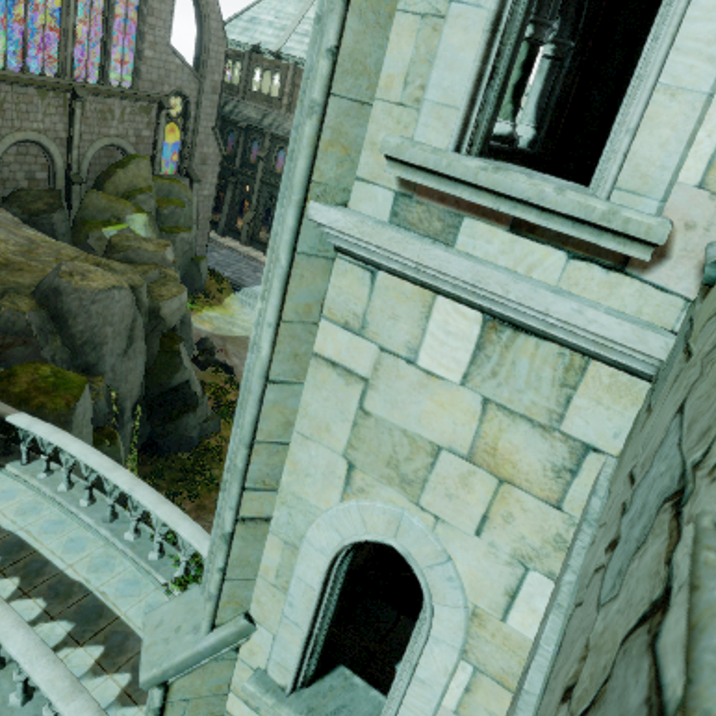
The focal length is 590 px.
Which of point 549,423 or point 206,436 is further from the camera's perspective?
point 206,436

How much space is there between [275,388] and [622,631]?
3.26m

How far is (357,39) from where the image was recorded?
3.13 metres

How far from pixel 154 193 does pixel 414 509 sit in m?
34.6

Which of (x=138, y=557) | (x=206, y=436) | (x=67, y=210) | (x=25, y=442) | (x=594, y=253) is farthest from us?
(x=67, y=210)

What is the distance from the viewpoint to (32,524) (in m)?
12.0

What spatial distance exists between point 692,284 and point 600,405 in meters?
0.76

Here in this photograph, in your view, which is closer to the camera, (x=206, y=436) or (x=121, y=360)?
(x=121, y=360)

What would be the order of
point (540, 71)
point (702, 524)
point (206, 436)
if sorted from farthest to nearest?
point (206, 436) → point (540, 71) → point (702, 524)

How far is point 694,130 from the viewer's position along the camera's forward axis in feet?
8.45

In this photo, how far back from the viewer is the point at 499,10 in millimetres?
2835

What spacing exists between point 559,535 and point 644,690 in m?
2.92

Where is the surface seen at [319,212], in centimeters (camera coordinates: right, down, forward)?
(-22, -87, 347)

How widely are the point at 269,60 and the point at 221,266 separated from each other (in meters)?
16.3

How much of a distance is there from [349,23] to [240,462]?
2.89 meters

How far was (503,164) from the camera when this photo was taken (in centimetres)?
327

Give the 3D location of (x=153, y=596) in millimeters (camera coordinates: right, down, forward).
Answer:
(-3770, 4342, 11227)

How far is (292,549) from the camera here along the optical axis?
15.0 feet

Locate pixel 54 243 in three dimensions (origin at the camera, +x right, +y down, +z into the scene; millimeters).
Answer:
(-12442, -4766, 24299)

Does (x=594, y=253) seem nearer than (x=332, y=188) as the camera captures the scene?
Yes

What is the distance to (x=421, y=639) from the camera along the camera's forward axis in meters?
4.08

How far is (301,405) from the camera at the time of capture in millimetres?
4153

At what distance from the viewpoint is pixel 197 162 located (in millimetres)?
39577
